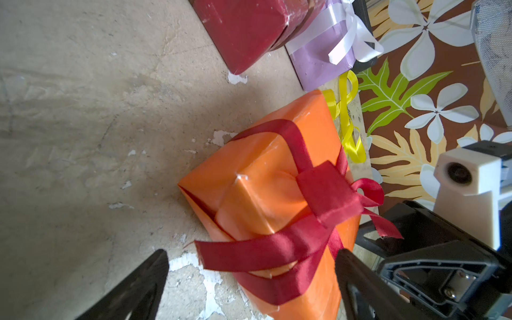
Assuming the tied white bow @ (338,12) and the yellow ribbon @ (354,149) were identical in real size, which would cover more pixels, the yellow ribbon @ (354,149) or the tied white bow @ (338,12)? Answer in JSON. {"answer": "the tied white bow"}
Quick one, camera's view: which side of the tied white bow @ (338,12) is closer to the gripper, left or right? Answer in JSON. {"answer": "left"}
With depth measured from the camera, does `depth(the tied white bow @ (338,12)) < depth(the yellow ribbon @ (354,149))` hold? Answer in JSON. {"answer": "yes"}
